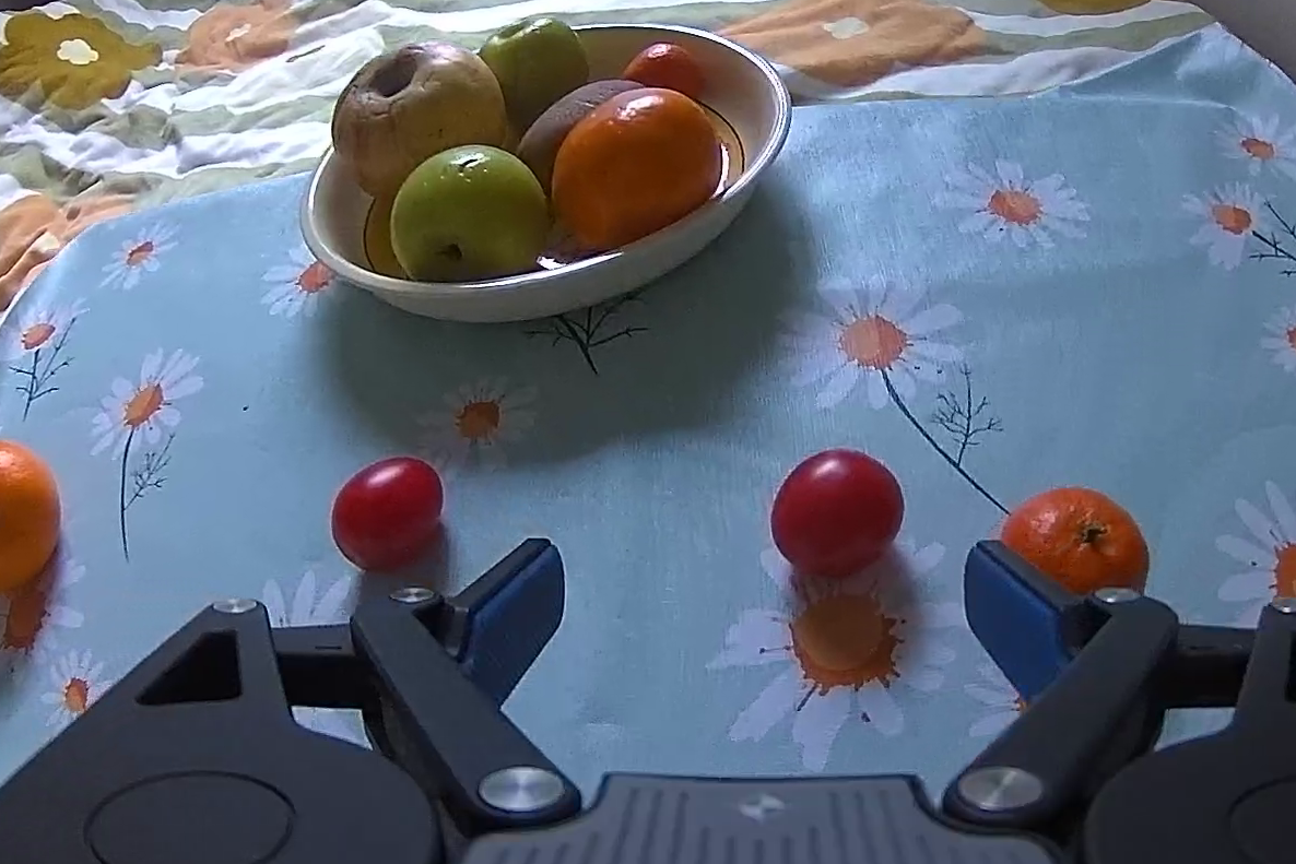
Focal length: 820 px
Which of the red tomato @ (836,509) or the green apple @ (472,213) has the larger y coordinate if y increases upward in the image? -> The green apple
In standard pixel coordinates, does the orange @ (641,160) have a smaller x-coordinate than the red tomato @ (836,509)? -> Yes
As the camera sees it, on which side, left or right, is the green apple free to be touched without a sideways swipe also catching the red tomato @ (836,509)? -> Left
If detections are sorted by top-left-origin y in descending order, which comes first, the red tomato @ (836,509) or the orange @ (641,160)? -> The red tomato
